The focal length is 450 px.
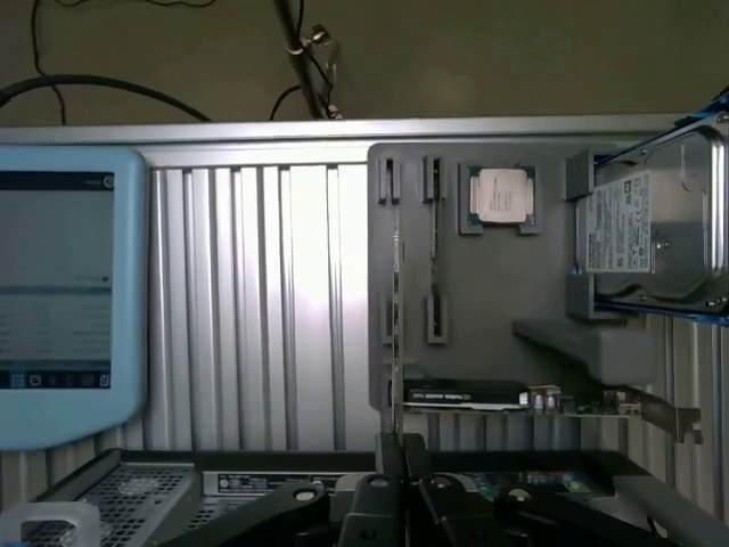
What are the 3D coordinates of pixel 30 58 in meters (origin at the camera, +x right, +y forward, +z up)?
(-0.927, 1.234, 0.612)

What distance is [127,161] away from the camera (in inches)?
13.19

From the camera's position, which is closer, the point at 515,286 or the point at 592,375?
the point at 592,375

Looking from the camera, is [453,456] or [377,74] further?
[377,74]

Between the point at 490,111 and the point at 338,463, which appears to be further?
the point at 490,111

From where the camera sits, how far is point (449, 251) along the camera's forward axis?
36.4cm

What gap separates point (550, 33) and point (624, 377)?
131.9cm

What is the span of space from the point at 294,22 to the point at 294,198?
24.2 centimetres

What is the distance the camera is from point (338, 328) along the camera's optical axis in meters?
0.372

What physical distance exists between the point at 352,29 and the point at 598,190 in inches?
44.29

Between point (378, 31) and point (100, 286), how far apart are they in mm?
1161

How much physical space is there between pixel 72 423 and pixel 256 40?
1192 mm

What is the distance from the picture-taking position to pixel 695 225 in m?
0.232

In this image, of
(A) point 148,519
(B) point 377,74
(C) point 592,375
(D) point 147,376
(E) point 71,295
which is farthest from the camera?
(B) point 377,74

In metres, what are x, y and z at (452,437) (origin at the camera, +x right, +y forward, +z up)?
(0.074, 0.373, -0.132)

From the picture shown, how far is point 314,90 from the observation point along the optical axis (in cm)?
67.5

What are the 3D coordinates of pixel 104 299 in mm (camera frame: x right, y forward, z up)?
(-197, 337, -15)

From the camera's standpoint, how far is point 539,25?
1.246 metres

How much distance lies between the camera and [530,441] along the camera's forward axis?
373 mm

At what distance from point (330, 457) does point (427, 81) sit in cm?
113.8

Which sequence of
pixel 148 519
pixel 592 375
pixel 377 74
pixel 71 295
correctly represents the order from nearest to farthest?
pixel 592 375, pixel 148 519, pixel 71 295, pixel 377 74

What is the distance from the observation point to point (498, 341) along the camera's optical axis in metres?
0.365

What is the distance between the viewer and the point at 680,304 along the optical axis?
0.246 m
